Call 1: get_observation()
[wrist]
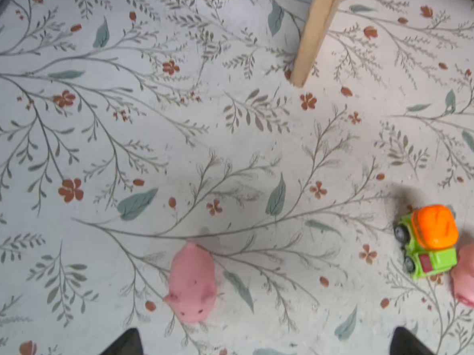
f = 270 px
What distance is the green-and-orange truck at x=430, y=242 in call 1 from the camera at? Roughly 193mm.
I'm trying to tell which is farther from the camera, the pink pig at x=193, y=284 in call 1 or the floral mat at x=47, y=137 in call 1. The floral mat, it's more distant.
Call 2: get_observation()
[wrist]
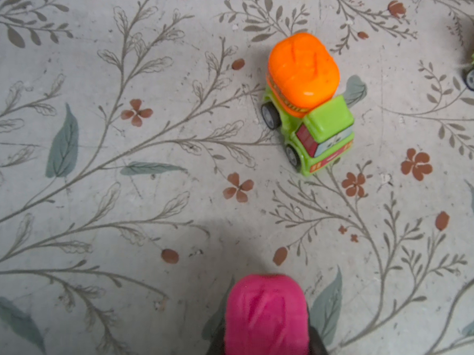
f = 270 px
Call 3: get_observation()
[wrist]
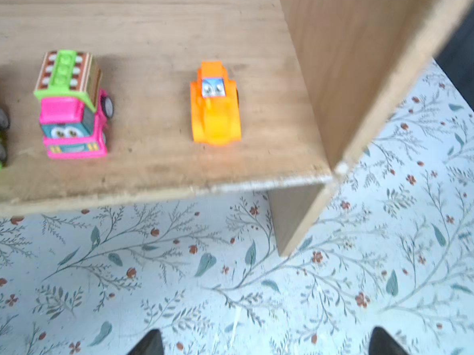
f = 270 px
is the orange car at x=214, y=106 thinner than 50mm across Yes.
